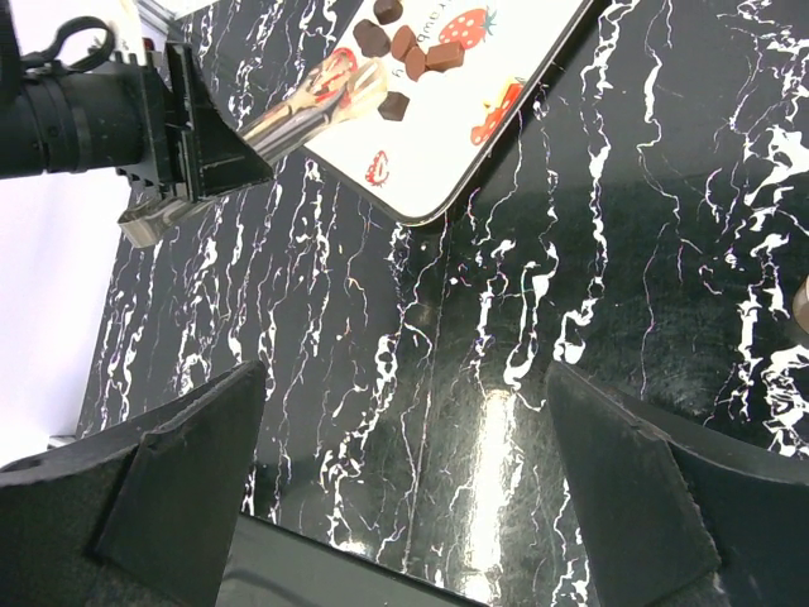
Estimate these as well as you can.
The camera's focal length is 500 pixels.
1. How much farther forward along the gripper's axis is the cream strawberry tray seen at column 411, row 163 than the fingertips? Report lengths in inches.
14 inches
